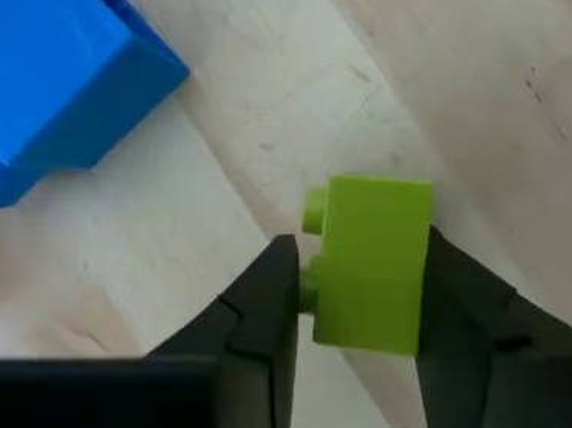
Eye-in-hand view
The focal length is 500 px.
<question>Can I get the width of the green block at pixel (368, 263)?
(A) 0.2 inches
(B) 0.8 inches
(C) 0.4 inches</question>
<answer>B</answer>
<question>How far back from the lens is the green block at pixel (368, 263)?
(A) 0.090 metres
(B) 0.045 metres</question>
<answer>A</answer>
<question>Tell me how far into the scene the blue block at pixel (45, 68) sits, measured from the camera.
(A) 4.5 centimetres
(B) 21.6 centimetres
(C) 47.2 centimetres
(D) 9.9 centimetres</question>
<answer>D</answer>
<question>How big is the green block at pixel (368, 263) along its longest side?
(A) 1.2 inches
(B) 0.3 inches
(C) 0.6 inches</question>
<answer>A</answer>
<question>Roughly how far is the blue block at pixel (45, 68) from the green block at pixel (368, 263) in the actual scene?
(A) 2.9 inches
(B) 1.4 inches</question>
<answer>A</answer>
